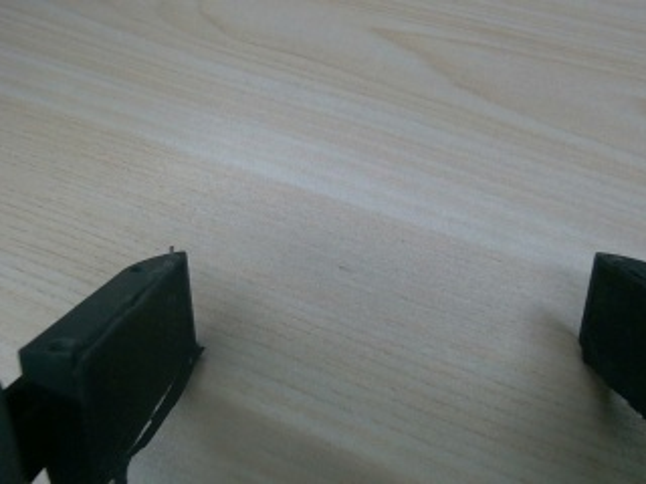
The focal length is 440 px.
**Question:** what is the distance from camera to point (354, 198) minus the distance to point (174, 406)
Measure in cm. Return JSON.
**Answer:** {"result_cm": 2.2}

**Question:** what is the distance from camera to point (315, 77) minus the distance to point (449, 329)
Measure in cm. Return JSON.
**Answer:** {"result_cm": 4.1}

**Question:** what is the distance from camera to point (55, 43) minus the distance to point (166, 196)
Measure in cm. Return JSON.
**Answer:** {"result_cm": 3.3}

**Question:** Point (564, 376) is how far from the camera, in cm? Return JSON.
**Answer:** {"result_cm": 9.4}

